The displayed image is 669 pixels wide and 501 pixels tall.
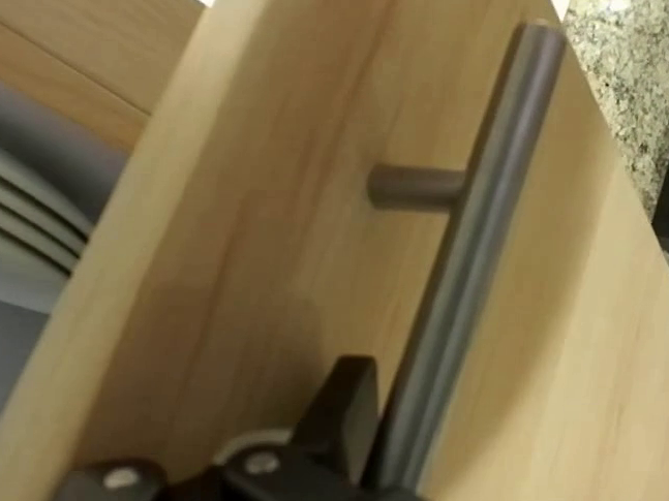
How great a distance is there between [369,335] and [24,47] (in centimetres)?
16.7

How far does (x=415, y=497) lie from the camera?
0.094 meters

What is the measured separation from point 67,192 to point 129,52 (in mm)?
70

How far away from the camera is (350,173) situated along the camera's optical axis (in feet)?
0.511

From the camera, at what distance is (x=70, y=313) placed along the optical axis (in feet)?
0.391

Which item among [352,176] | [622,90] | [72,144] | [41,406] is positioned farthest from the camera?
[622,90]

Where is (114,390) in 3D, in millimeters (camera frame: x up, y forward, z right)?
(-21, 118, -33)

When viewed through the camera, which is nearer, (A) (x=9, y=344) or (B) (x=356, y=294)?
(B) (x=356, y=294)

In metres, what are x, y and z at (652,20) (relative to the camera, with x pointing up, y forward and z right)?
(0.288, 0.921, 0.396)

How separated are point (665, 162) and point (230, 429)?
0.909 metres

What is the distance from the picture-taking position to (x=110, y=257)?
121 millimetres

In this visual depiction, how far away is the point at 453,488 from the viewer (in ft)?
0.655

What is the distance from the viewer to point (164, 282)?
12.3 centimetres

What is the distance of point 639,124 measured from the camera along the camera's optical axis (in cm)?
89.9

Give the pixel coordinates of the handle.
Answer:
(483, 194)

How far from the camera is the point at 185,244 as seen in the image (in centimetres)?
12.5

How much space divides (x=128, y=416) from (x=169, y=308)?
0.058 ft
